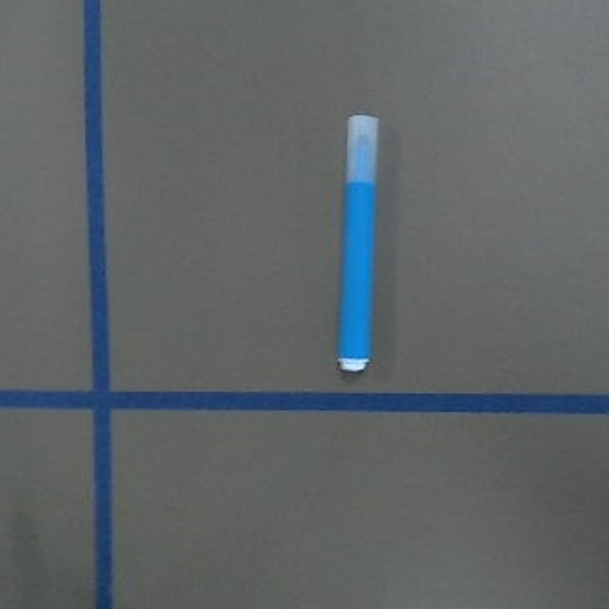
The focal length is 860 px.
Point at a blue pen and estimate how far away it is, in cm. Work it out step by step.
Position in the image: (362, 127)
Endpoints: (353, 370), (363, 116)
Apparent size = sqrt((363 - 353)^2 + (370 - 116)^2) = 254 px
Real size: about 13.1 cm
Distance from the camera = focal length * real size / apparent size = 860 * 13.1 / 254 = 44.4 cm
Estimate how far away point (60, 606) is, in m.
0.47
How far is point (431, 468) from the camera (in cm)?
44.3
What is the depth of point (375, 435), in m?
0.45
